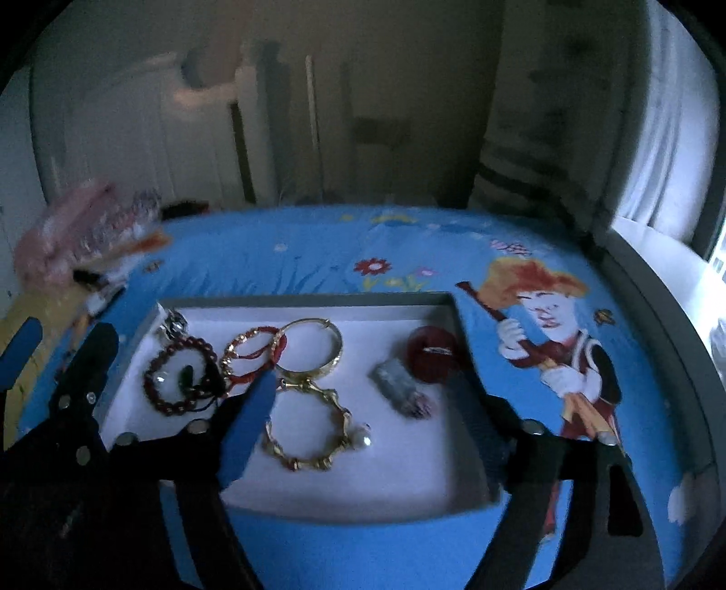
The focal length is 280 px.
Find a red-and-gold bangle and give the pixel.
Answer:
[249,352]

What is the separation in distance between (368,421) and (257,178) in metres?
0.880

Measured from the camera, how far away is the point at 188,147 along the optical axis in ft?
2.426

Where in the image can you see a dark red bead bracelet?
[179, 376]

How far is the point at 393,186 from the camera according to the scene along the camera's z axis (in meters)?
0.857

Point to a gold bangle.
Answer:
(313, 349)

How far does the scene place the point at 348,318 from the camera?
24.2 cm

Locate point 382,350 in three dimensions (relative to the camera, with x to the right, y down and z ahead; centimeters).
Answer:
(1.4, 4.1, 22.5)

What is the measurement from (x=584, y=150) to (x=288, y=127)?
0.802 meters

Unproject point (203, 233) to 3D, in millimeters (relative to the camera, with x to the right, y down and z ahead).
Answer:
(-265, -109, 394)

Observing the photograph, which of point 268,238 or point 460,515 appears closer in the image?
point 460,515

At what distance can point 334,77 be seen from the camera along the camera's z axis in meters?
0.632

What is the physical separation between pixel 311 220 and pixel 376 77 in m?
0.582

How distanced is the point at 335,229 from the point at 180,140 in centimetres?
84.6

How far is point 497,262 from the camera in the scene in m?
0.323

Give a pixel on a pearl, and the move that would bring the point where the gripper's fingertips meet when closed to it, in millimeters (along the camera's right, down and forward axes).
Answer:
(313, 435), offset (-37, 57, 45)

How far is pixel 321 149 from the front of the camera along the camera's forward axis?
787 mm

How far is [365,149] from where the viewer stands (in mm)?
782

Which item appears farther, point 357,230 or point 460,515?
point 357,230

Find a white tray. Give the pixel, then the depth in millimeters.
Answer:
[317,481], 150 millimeters

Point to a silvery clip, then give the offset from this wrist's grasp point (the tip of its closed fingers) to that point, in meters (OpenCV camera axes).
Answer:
[399, 385], offset (0.023, 0.024, 0.060)

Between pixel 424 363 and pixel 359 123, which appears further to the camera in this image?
pixel 359 123

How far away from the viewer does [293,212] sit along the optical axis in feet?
1.409
